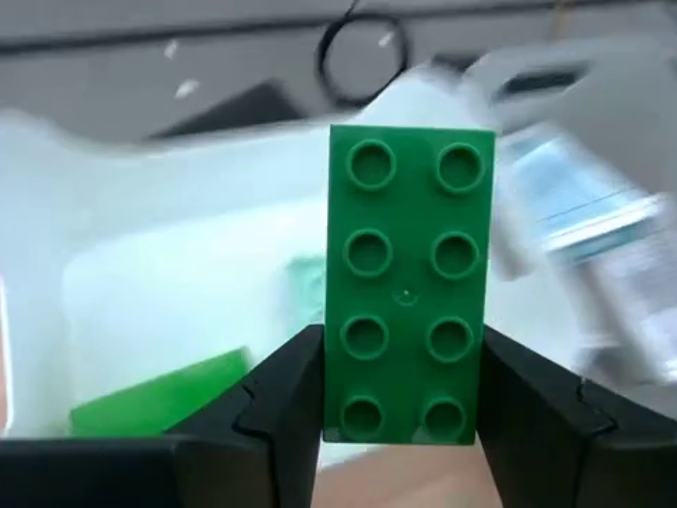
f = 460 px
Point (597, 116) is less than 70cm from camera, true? yes
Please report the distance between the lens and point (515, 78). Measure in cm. 23cm
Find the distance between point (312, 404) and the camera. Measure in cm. 8cm
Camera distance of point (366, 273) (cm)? 9cm
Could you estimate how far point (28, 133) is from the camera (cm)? 16cm
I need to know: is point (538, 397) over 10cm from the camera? no
